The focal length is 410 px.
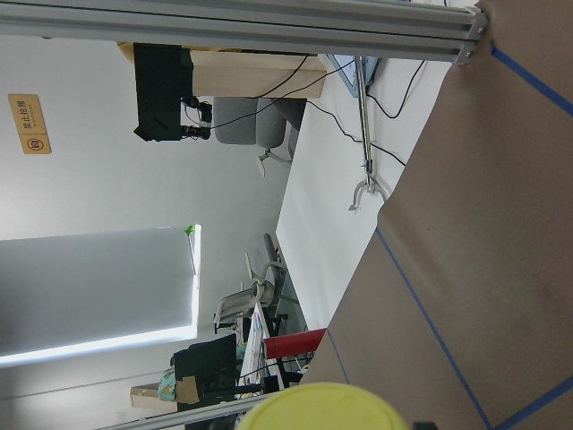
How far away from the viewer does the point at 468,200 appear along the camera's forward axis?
59.7 cm

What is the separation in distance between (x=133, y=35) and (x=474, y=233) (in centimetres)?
50.1

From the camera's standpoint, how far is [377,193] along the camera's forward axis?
1017mm

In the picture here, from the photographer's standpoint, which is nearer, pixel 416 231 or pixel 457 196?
pixel 457 196

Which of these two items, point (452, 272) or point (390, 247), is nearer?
point (452, 272)

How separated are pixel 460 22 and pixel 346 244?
2.457 ft

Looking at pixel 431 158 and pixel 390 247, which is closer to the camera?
pixel 431 158

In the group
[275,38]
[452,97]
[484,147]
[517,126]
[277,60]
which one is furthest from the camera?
[277,60]

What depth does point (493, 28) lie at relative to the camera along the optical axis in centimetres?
52.8

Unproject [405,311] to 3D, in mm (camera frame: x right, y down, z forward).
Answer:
(218, 181, 767)

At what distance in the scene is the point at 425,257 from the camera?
0.697 metres

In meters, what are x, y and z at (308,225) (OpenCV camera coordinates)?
(0.074, 0.041, 1.464)

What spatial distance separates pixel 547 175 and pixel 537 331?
7.47 inches

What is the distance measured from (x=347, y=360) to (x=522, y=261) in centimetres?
59.9

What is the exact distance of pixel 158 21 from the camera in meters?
0.421

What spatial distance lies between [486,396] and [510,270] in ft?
0.643

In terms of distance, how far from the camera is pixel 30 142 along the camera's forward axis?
2.541 metres

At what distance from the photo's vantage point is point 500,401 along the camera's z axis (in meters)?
0.565

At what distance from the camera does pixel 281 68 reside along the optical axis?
1211 millimetres

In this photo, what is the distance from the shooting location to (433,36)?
52.6 centimetres

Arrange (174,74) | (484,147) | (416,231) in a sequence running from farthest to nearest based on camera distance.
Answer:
(174,74)
(416,231)
(484,147)

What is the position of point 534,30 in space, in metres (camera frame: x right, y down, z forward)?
(0.286, -0.212, 0.477)

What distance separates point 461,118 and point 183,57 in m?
0.791
